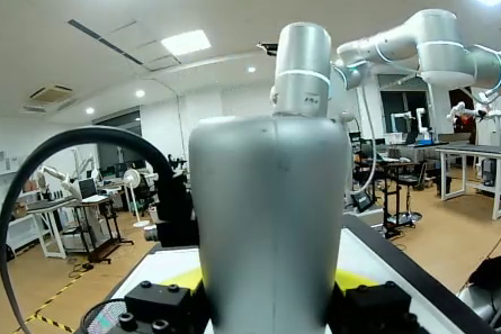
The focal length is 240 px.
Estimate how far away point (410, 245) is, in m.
1.856
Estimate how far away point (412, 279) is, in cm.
35.9
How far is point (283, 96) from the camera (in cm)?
37.6
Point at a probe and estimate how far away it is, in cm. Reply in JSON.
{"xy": [269, 259], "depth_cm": 7.5}
